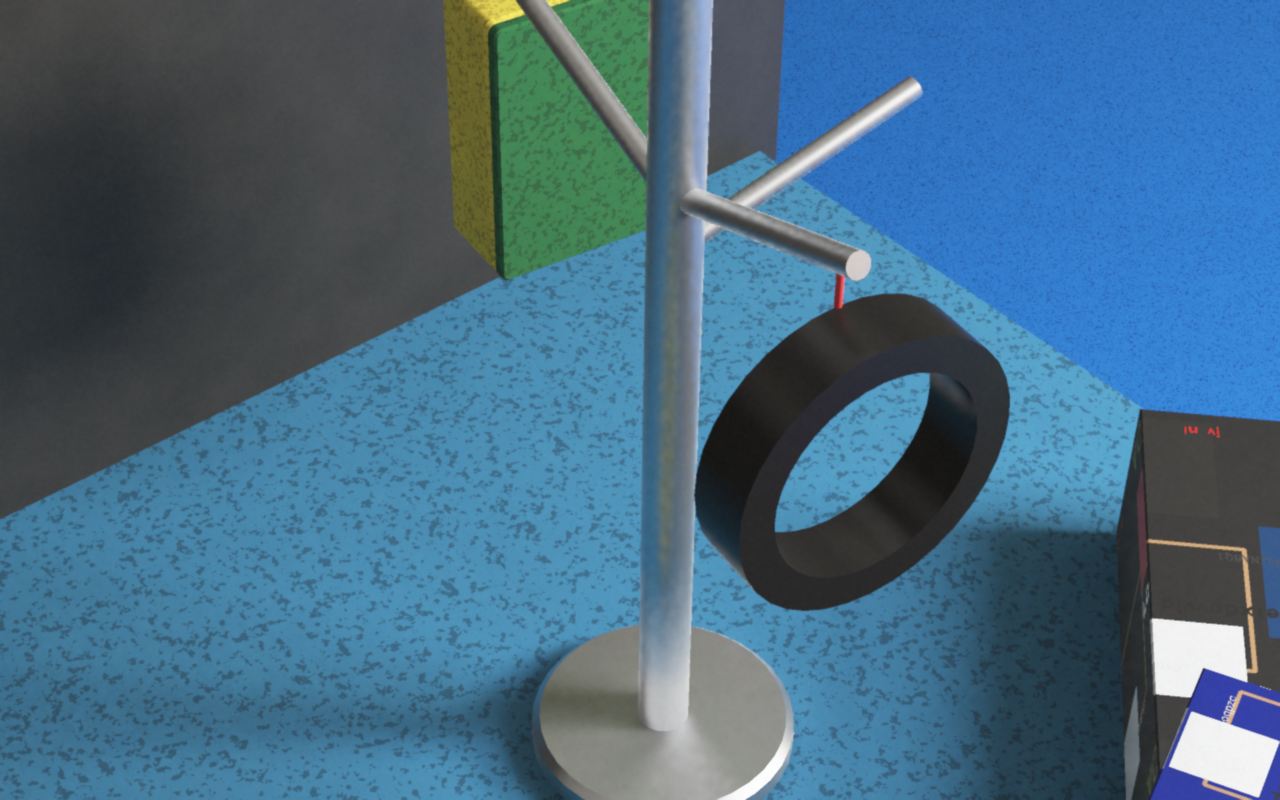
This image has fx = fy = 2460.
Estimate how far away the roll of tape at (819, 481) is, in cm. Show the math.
Actual size ≈ 9.9 cm
Edges: (733, 568), (968, 333)
Size in the image = √((968 - 733)² + (568 - 333)²) = 332 px
Depth = focal length × actual size / size in the image = 2460 × 9.9 / 332 = 73.4 cm
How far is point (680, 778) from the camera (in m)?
0.928
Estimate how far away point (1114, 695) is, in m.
0.981
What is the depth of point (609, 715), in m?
0.952
